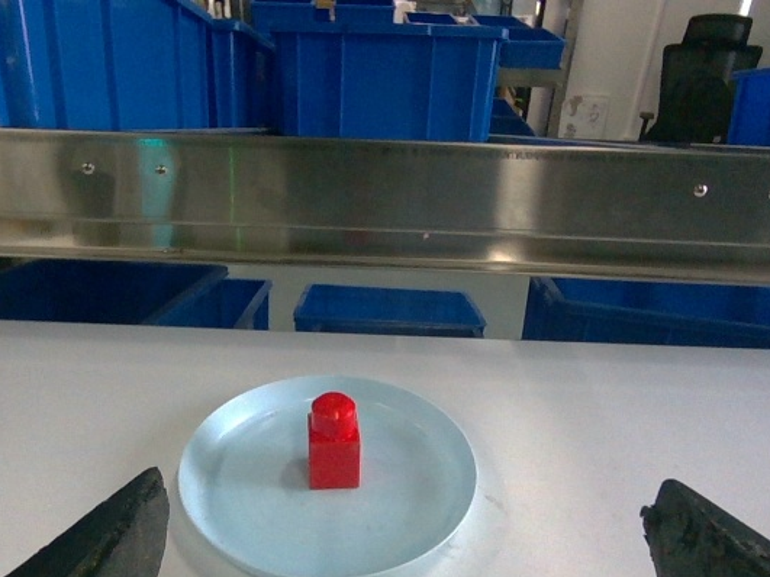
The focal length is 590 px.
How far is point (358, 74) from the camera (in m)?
0.89
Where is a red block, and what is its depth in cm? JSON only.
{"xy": [334, 416], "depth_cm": 34.3}
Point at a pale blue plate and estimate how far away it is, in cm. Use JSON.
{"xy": [295, 535], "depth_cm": 33.5}
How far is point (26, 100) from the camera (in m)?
0.44
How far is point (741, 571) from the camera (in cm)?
7.8
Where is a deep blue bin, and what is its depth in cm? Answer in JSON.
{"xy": [566, 308], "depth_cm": 77.8}
